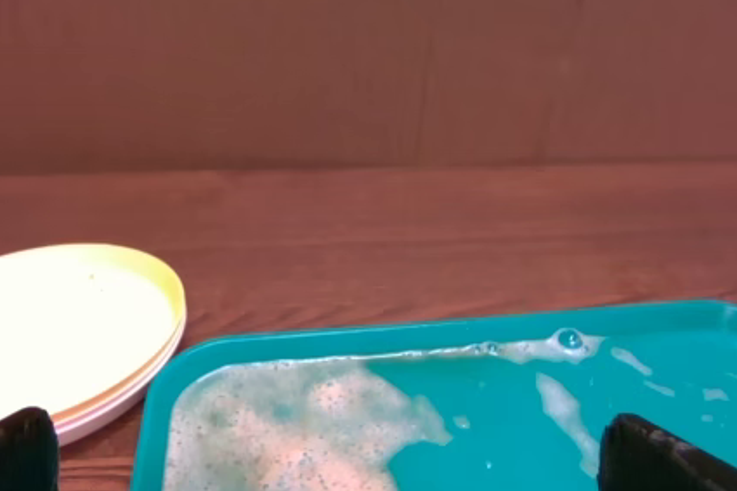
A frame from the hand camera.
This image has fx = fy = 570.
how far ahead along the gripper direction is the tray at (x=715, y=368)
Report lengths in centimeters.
Around 21.2 cm forward.
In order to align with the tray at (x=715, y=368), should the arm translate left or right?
Right, no doubt.
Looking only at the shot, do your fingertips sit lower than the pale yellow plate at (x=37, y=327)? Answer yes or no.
Yes.
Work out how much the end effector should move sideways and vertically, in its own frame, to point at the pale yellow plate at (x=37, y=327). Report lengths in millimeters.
To center the pale yellow plate at (x=37, y=327) on the tool axis, the gripper moves 195 mm to the left and 144 mm down.
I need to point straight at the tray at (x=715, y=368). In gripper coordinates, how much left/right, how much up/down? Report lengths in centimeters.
To center the tray at (x=715, y=368) on the tool axis, the gripper moves 24.4 cm to the right and 15.7 cm down.
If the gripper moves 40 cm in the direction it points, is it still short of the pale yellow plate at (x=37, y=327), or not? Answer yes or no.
no
